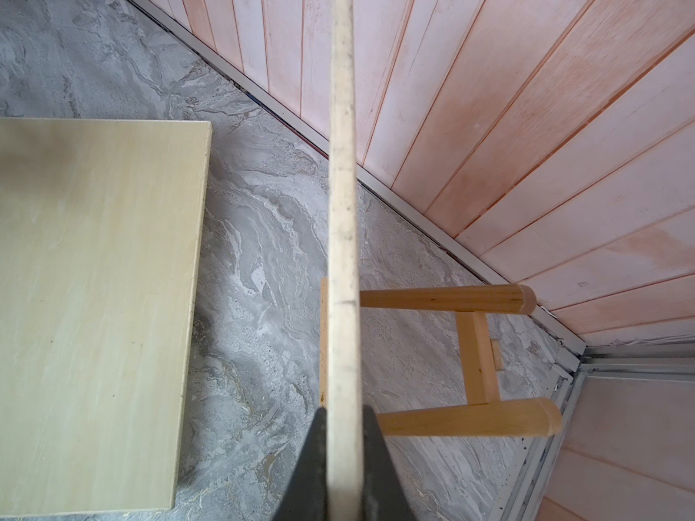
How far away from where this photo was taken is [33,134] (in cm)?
40.8

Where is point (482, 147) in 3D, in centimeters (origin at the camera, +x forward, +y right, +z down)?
(35.2, 16.4, -12.8)

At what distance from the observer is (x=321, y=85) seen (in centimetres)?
44.9

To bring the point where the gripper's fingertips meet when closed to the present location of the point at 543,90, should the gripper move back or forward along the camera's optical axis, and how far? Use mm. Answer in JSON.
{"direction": "forward", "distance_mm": 177}

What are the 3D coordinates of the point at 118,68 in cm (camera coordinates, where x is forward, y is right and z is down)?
(51.5, -40.8, -31.9)

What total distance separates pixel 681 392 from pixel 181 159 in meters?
0.708

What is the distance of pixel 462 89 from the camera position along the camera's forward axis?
31.9 centimetres

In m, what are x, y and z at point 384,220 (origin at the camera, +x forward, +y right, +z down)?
(0.479, 0.061, -0.061)

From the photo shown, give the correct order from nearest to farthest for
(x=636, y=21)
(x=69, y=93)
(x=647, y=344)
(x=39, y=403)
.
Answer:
(x=636, y=21)
(x=39, y=403)
(x=647, y=344)
(x=69, y=93)

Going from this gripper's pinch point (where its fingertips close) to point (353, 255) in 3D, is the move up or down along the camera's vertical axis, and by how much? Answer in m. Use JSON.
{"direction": "up", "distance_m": 0.051}

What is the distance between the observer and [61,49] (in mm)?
513

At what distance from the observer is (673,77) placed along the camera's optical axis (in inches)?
8.50

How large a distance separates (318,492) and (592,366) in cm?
56.1

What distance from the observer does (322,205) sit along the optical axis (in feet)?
1.549

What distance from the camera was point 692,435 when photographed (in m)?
0.328

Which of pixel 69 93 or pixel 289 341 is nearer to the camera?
pixel 289 341

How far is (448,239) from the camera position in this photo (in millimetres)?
485

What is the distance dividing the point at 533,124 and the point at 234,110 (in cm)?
46.1

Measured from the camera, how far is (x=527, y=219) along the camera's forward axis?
0.382 m

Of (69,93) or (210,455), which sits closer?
(210,455)

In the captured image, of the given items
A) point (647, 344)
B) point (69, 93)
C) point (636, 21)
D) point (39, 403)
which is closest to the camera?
point (636, 21)

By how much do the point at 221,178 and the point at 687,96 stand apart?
523mm

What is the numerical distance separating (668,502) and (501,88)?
447 mm

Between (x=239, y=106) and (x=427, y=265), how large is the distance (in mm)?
417

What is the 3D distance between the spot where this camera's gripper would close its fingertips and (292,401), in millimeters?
322

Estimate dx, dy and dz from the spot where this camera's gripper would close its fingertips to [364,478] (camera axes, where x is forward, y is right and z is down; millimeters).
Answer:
(-28, 3, -3)

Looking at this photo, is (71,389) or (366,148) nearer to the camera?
(71,389)
